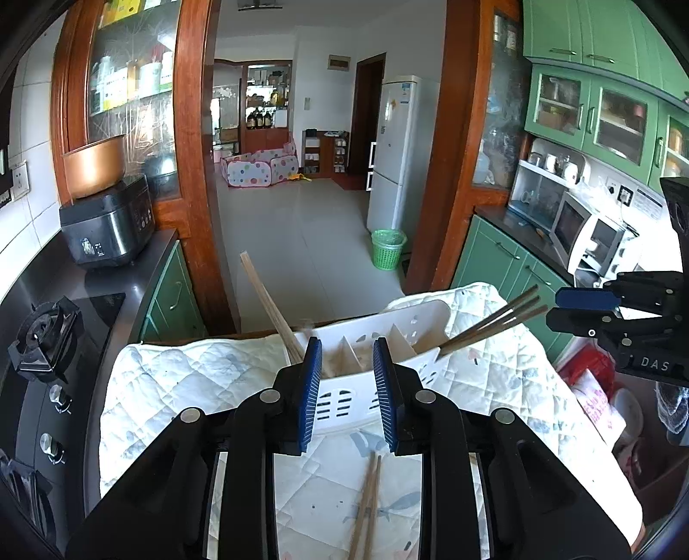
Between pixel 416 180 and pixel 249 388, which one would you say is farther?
pixel 416 180

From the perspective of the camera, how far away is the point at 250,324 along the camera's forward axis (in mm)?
1509

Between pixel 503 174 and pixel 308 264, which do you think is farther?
pixel 308 264

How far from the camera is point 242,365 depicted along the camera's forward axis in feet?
1.219

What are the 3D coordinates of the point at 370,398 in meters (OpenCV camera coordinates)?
(0.026, 0.131, 0.268)

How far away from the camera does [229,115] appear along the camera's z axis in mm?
3708

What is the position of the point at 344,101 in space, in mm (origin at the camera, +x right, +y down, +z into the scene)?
(-45, -2874, 3615)

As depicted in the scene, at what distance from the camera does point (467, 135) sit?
3.282 ft

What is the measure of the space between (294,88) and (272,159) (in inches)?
50.53

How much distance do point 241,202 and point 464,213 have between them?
107.05 inches

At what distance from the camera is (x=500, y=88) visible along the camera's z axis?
91.5 centimetres

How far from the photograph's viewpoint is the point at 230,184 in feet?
11.390

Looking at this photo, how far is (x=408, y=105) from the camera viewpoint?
153.5 cm

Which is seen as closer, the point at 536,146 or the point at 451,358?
the point at 451,358

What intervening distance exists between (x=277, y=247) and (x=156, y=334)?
1.740 m

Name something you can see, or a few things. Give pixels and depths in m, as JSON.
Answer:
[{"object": "quilted cloth", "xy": [181, 379], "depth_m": 0.329}]

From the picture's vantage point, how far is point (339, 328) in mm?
275

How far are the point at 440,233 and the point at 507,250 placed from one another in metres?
0.388
